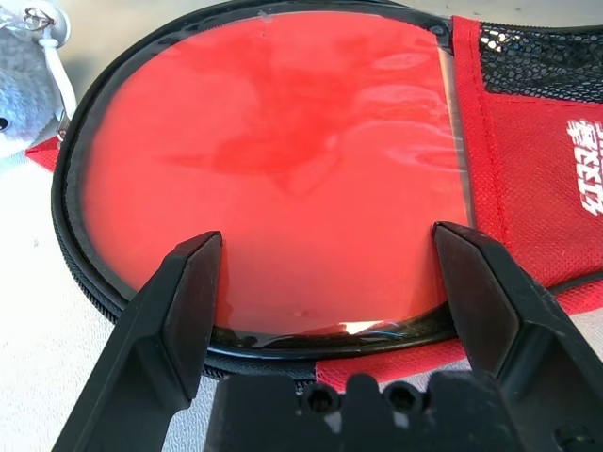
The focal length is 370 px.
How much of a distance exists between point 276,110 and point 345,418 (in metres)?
0.118

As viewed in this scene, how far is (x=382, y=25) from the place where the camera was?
0.160m

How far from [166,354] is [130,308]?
0.043ft

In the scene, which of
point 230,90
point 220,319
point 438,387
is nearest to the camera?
point 438,387

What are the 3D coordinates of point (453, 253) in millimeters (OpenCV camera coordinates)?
(41, 7, 102)

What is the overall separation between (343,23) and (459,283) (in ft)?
0.415

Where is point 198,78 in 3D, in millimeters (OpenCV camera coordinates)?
(-44, -64, 159)

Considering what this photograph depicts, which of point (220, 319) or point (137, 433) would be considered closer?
point (137, 433)

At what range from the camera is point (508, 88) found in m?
0.139

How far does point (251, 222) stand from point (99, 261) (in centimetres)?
5.2

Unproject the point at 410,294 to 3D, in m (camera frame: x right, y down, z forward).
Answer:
(0.032, 0.019, 0.109)

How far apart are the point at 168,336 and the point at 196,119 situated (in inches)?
3.92

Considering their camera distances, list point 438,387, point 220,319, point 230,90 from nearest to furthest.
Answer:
point 438,387, point 220,319, point 230,90

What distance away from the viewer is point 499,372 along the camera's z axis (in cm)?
7.7

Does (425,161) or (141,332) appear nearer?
(141,332)

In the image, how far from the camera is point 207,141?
14.3cm

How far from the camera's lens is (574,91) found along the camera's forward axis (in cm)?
14.1

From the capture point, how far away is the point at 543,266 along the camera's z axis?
0.113 m

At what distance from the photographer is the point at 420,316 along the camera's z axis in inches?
4.15

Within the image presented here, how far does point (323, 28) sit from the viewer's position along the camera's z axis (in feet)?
0.534

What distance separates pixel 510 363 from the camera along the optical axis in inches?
2.93

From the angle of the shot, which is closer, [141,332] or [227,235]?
[141,332]

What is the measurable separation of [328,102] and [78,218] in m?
0.102
